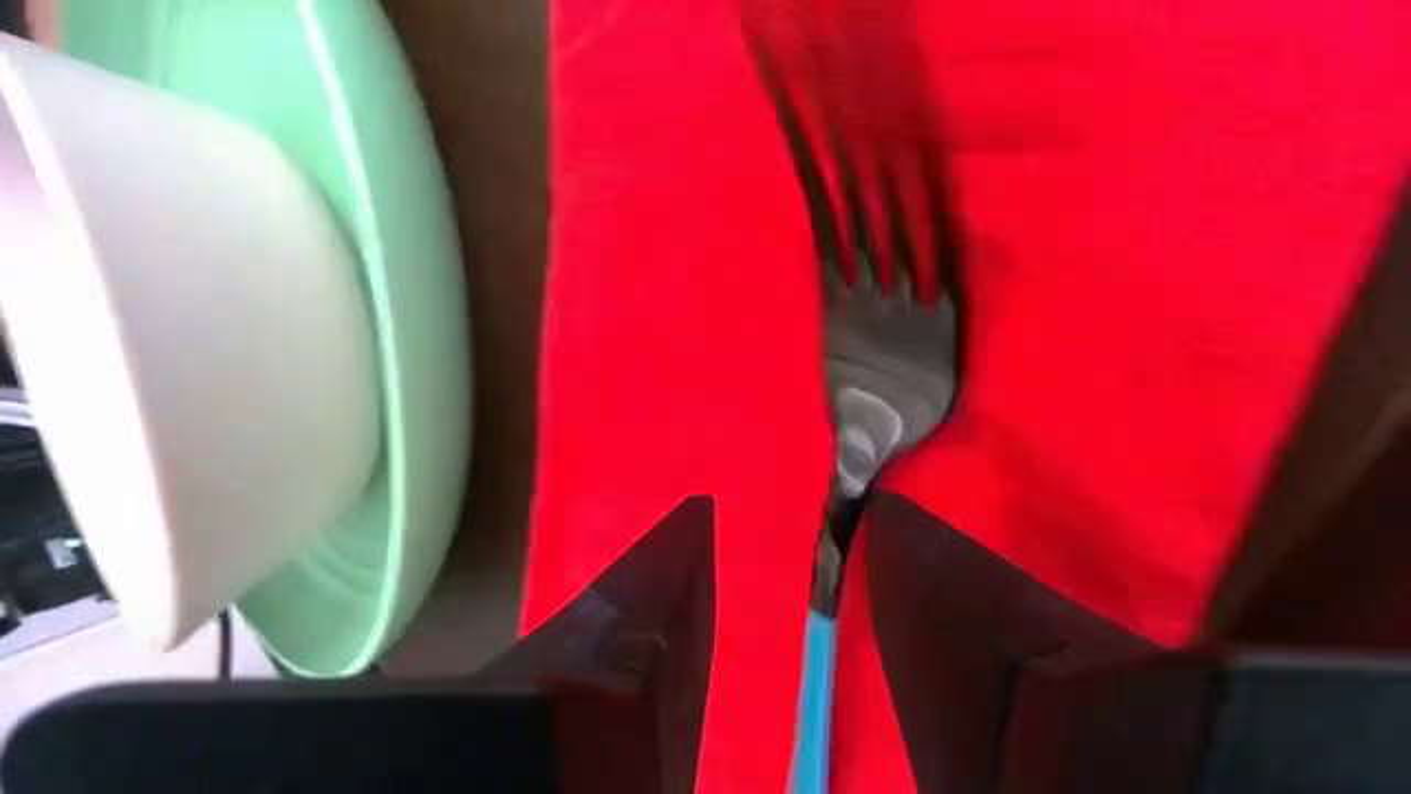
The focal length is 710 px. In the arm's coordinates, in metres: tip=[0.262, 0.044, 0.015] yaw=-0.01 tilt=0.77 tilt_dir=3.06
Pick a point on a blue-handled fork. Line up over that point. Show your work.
Blue-handled fork: at (867, 442)
Going straight down, the gripper lands at: (841, 490)
Offset right in the picture ≈ 0.005 m
Offset up in the picture ≈ 0.010 m
Picture right, in the arm's axes = (cos(yaw), sin(yaw)) = (cos(-0.01), sin(-0.01)) = (1.000, -0.010)
Picture up, in the arm's axes = (-sin(yaw), cos(yaw)) = (0.010, 1.000)
Move = offset right · picture right + offset up · picture up = 0.005 · (1.000, -0.010) + 0.010 · (0.010, 1.000) = (0.005, 0.010) m
New position = tip + move = (0.262, 0.044) + (0.005, 0.010) = (0.267, 0.054) m
Length of the move = √(0.005² + 0.010²) = 0.011 m
Lined up already (within 0.02 m)? 0.011 < 0.02, so yes
